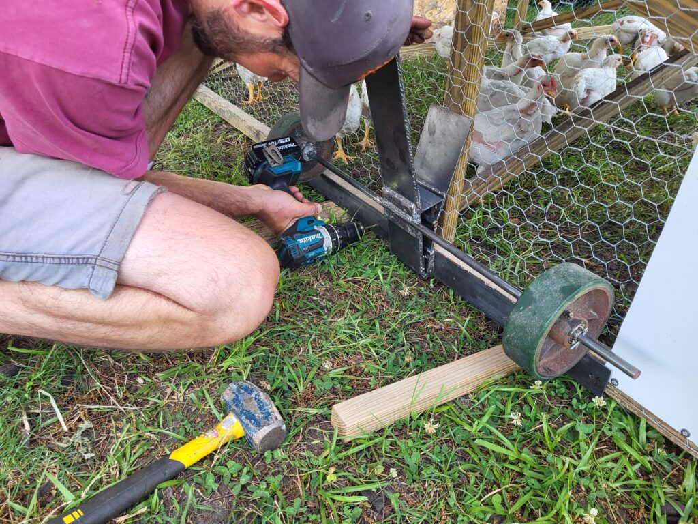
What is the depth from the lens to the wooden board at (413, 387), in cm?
77.3
